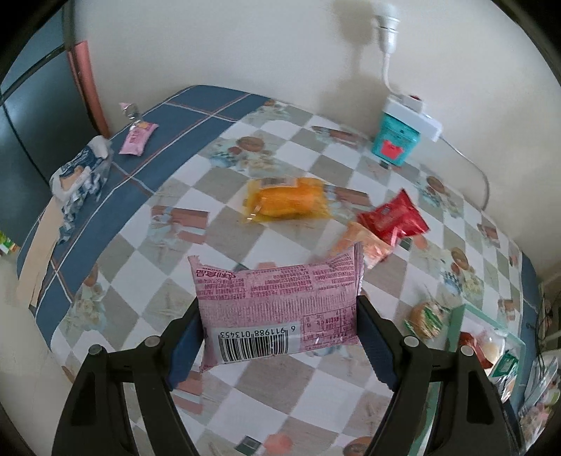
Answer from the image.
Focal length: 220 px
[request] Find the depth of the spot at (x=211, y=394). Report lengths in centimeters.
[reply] 17 centimeters
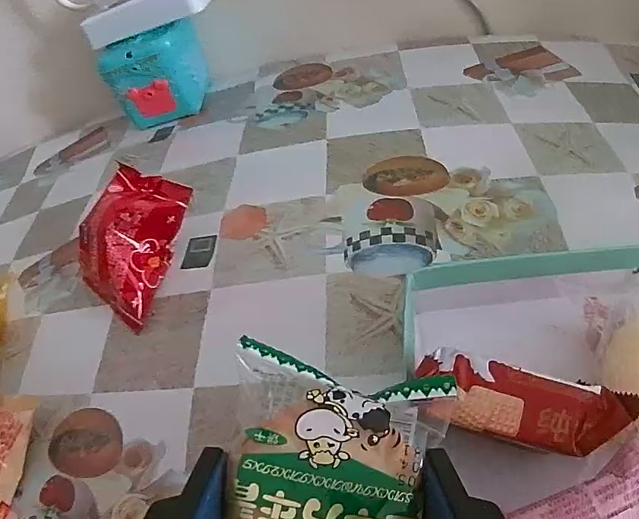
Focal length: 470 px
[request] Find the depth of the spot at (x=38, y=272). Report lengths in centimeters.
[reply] 31 centimeters
